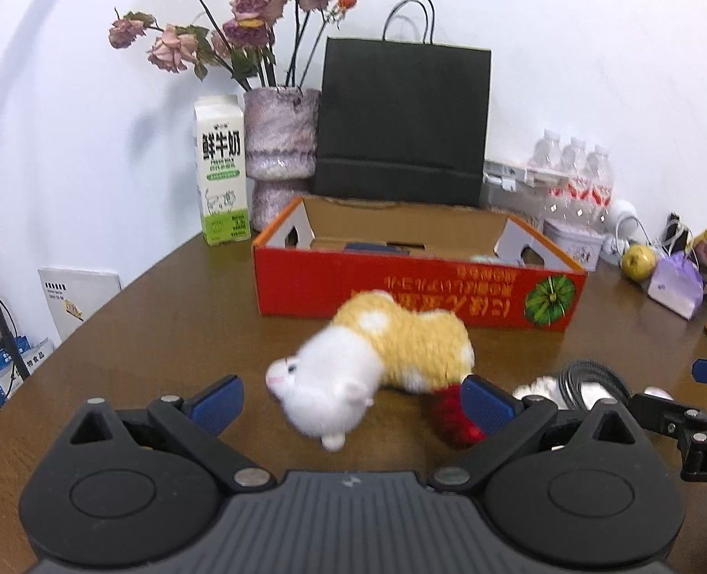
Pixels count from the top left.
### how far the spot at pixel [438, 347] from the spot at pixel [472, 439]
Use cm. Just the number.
6.3

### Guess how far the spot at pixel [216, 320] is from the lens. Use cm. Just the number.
31.1

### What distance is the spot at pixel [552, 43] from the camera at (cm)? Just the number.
44.2

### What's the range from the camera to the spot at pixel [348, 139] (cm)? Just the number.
47.6

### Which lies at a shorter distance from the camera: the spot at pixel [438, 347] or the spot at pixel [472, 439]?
spot at pixel [472, 439]

